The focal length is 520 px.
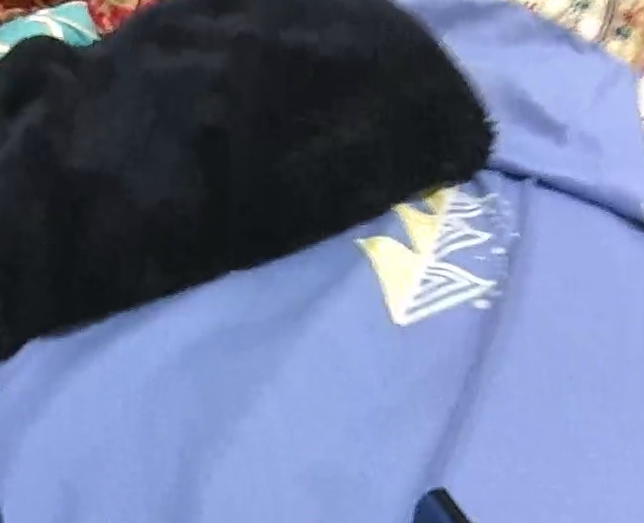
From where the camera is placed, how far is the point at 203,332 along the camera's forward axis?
29.0 cm

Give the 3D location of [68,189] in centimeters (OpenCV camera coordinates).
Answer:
(-15.3, -5.0, 29.4)

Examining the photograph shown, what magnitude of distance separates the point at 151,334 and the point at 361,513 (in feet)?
0.536

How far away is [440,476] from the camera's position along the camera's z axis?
0.691ft

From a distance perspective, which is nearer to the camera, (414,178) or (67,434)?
(67,434)

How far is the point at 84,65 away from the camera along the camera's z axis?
1.127ft

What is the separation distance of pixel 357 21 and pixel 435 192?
0.453 feet

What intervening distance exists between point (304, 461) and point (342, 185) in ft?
0.609

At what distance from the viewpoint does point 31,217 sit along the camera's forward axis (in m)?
0.287

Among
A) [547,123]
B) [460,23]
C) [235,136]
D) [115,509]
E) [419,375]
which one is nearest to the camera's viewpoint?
[115,509]

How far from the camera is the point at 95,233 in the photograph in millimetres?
297

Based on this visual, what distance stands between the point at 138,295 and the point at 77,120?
128 mm

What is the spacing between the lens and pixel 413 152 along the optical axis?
14.05 inches

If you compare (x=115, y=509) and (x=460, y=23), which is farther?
(x=460, y=23)

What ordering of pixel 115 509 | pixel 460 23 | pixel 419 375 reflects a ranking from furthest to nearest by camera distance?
pixel 460 23 > pixel 419 375 > pixel 115 509

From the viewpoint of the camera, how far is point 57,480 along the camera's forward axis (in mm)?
220

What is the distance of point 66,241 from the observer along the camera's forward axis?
0.959 ft

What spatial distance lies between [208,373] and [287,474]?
0.076 metres

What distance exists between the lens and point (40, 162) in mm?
294

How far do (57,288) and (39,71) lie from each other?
0.170 metres

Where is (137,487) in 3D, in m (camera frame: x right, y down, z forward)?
(-0.085, 0.105, 0.216)

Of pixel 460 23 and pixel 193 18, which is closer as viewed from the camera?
pixel 193 18

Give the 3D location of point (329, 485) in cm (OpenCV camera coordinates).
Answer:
(0.6, 9.6, 21.2)
